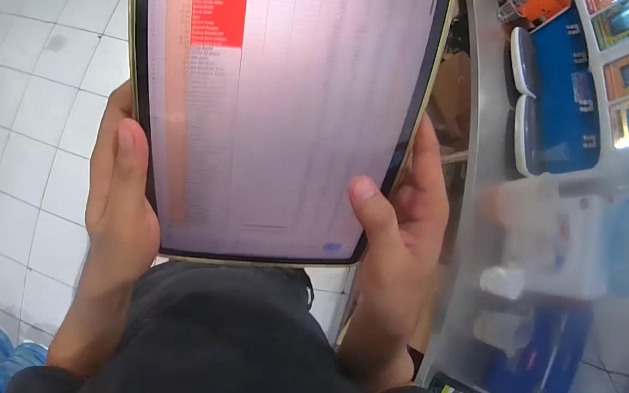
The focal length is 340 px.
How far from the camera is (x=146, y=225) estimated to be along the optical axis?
18.2 centimetres

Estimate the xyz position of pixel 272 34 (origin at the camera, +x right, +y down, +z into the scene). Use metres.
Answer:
(-0.019, -0.078, 0.150)

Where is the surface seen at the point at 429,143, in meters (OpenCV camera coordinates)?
(0.073, -0.031, 0.203)

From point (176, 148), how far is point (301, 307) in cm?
27.9

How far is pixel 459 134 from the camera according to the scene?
1513 mm

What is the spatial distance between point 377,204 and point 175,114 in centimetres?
12.3

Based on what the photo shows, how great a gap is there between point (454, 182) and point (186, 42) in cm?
152.6

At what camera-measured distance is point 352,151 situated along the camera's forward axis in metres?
0.204

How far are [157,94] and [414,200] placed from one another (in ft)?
0.553

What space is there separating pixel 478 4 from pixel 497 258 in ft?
2.890

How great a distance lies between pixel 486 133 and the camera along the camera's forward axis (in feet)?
3.087

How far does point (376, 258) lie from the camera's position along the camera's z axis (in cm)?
20.0

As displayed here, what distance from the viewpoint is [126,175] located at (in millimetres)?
165

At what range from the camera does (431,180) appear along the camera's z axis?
206 mm

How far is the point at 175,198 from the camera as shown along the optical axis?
206 millimetres

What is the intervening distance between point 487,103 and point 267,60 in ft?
3.329

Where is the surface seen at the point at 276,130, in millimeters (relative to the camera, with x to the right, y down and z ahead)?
(-21, -37, 186)

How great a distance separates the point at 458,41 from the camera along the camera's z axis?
1.635 metres
